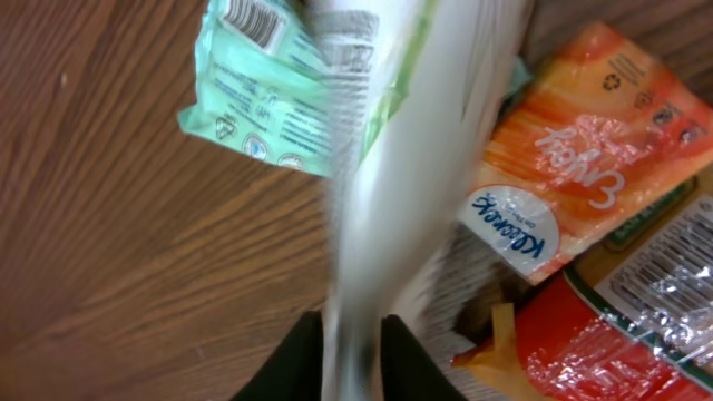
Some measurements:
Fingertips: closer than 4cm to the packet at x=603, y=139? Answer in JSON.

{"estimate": false}

